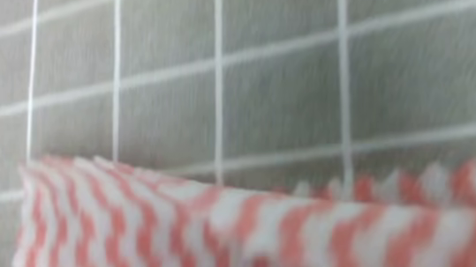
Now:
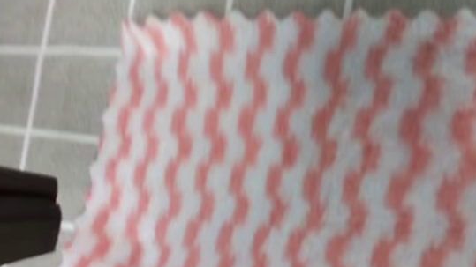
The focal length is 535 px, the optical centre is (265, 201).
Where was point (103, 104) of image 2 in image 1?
[12, 249]
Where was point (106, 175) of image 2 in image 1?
out of view
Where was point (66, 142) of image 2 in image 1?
out of view
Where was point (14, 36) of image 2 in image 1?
out of view
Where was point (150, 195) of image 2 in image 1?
out of view
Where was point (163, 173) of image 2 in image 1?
out of view
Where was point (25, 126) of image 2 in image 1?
out of view
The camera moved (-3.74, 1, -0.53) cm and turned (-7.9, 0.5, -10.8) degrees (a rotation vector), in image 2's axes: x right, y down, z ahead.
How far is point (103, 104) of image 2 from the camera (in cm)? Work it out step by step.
Same point in image 1: (12, 249)
Lens distortion: small
With the camera's turn undone = (12, 249) rotated by (7.9, -0.5, 10.8) degrees = (8, 126)
Shift in x = 8 - 103 = -95 px
Pixels from centre = 8 - 265 = -257 px
Depth = (focal length * move right - pixels from centre * move ahead) / shift = (535 * (-3.74) - (-257) * (-0.53)) / (-95) = (-2000.9 - 136.21) / (-95) = -2137.11 / (-95) = 22.5 cm
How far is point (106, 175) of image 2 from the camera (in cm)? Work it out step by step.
Same point in image 1: out of view, so can't triangulate
Depth ≈ 22.2 cm
